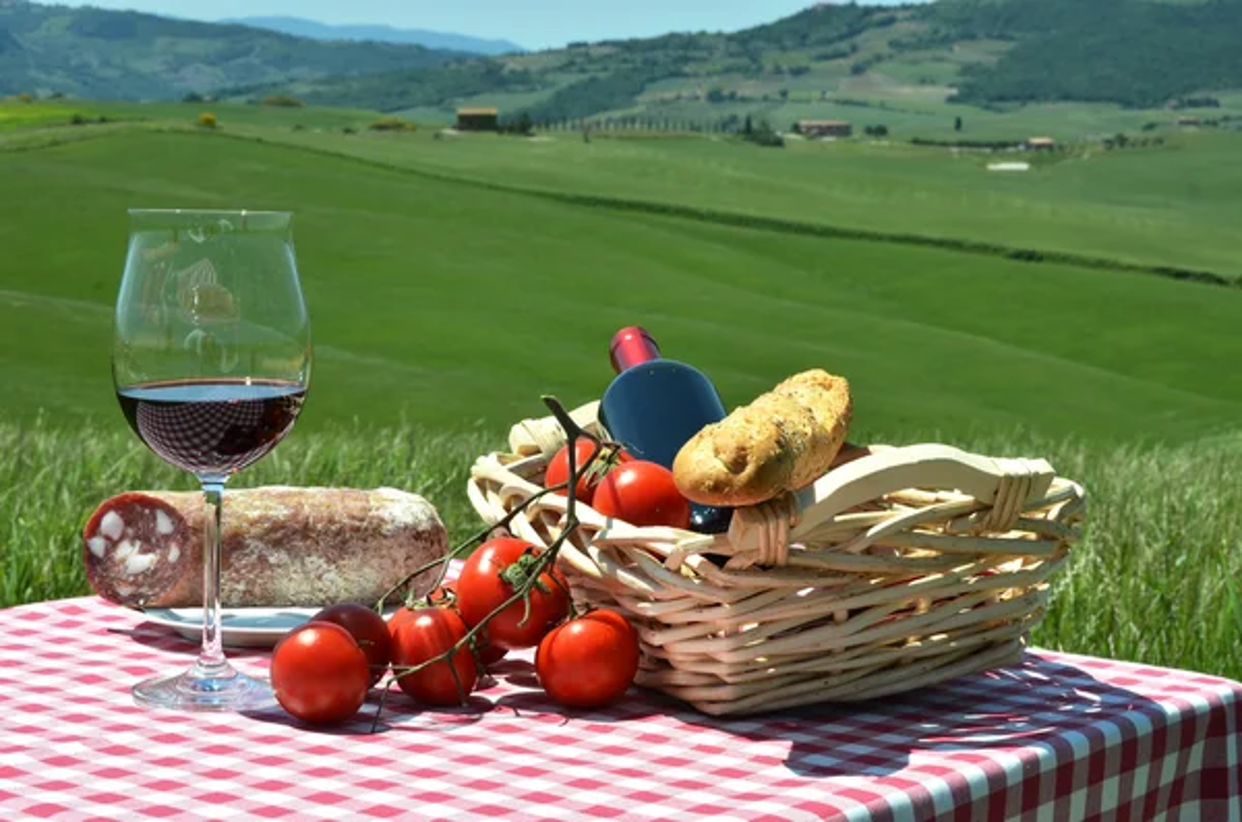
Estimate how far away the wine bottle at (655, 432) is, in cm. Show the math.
Opposite edges: (618, 330), (724, 530)
Real size ≈ 32.8 cm
Apparent size = √((724 - 618)² + (530 - 330)²) = 226 px
Focal length ≈ 1700 px
Depth = focal length × real size / apparent size = 1700 × 32.8 / 226 = 246.7 cm
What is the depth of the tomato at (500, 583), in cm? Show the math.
Opposite edges: (455, 591), (569, 591)
Real size ≈ 14.6 cm
Apparent size = 569 - 455 = 114 px
Depth = focal length × real size / apparent size = 1700 × 14.6 / 114 = 217.7 cm
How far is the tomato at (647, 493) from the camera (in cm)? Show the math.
Opposite edges: (591, 503), (689, 503)
Real size ≈ 12.5 cm
Apparent size = 689 - 591 = 98 px
Depth = focal length × real size / apparent size = 1700 × 12.5 / 98 = 216.8 cm
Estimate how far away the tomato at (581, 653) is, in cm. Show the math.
Opposite edges: (535, 658), (640, 658)
Real size ≈ 13.0 cm
Apparent size = 640 - 535 = 105 px
Depth = focal length × real size / apparent size = 1700 × 13.0 / 105 = 210.5 cm
